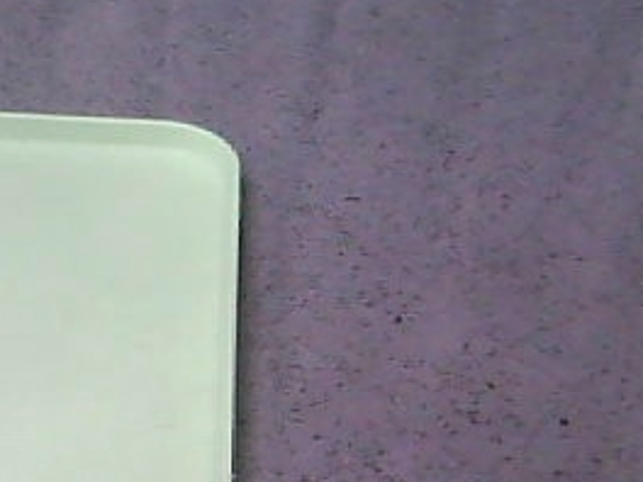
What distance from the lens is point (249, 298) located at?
43.4 cm

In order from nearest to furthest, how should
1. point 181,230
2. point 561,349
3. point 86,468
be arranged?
1. point 86,468
2. point 561,349
3. point 181,230

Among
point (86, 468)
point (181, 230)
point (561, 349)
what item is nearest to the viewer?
point (86, 468)

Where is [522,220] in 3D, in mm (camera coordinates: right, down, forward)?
(79, -8, 490)

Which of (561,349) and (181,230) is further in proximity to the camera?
(181,230)

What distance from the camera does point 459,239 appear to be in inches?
18.71

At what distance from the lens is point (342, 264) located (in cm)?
45.5

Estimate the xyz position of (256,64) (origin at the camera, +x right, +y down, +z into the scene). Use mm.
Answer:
(-31, -83, 577)

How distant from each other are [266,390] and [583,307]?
0.410ft

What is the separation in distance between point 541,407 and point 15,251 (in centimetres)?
19.6

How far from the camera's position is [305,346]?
1.364 ft

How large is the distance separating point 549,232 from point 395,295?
7.7 cm

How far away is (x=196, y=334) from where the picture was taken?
41.2 cm

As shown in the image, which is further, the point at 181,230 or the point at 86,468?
the point at 181,230

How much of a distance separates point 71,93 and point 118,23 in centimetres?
7.4

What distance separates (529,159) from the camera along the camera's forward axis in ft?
1.73

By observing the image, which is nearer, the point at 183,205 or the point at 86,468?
the point at 86,468

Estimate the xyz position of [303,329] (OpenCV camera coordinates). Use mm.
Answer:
(-6, 31, 423)

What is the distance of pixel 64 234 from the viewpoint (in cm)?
45.1

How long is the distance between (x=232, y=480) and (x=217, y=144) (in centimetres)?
17.7

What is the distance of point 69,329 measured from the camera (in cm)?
40.8

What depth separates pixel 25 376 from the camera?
1.270ft

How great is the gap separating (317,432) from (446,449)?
0.134ft
